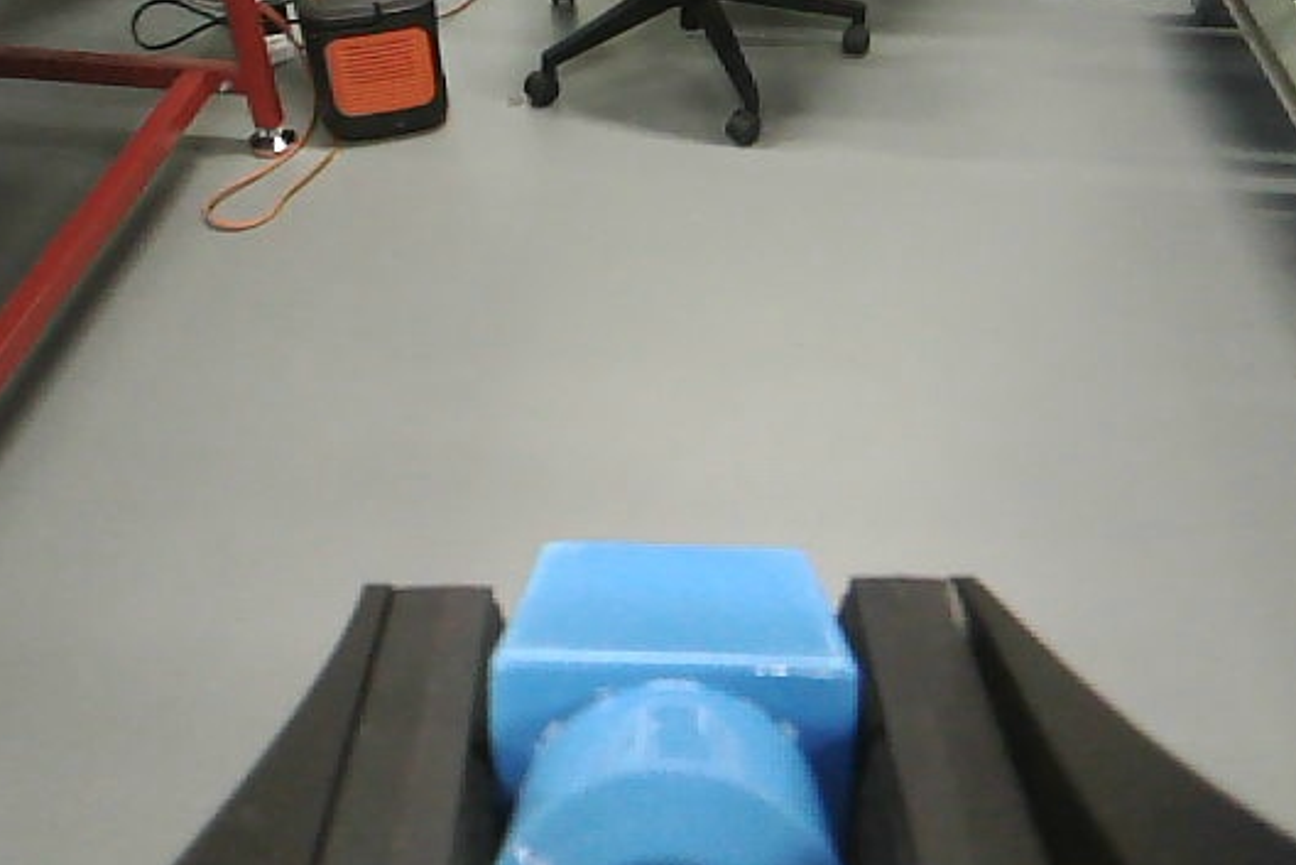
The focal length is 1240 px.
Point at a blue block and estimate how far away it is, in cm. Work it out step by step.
Location: (667, 640)
Edges: (493, 659), (855, 689)
Size in the image = √((855 − 493)² + (689 − 659)²) = 363 px
True size ≈ 3.0 cm
Depth = focal length × true size ÷ size in the image = 1240 × 3.0 ÷ 363 = 10.2 cm
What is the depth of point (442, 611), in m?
0.112
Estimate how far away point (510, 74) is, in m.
2.236
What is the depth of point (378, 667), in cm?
10.4
